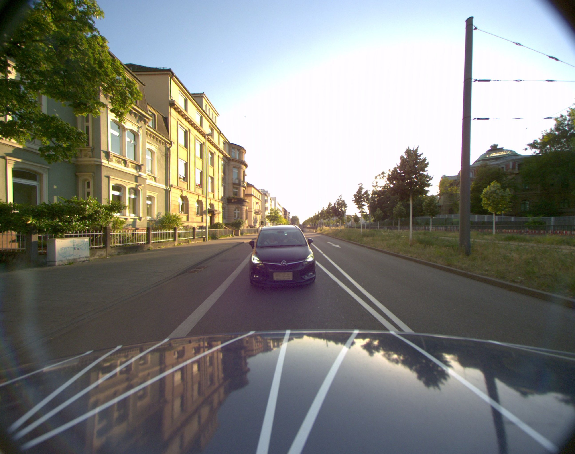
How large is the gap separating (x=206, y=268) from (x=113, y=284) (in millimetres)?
3166

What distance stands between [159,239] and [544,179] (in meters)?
72.9

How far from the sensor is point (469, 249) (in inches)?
324

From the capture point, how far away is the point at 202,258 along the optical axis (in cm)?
1025

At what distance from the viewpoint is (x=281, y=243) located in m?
7.67

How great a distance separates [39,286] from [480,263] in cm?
1365

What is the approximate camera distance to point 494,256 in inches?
303

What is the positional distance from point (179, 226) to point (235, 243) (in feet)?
18.6

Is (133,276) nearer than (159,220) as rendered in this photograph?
Yes

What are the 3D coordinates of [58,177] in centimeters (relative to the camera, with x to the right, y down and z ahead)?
(-1201, -269, 1055)

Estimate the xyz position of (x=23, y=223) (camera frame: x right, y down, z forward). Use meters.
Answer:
(-8.49, -0.19, 6.47)

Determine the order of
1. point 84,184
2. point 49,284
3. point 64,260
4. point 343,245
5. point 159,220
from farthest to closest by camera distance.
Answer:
point 159,220 → point 343,245 → point 84,184 → point 64,260 → point 49,284

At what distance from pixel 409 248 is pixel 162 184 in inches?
807

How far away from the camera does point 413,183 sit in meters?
11.7

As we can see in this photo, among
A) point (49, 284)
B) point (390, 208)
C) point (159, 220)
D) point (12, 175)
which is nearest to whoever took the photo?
point (49, 284)

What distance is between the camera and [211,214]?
2945cm

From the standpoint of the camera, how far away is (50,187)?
10.2 metres

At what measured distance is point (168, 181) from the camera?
19333 millimetres

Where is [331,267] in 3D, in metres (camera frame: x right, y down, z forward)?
(1.69, 1.51, 7.97)

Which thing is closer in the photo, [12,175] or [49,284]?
[49,284]

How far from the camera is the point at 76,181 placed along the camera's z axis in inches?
446

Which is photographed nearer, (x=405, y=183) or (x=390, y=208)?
(x=405, y=183)

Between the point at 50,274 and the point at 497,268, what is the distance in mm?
14578
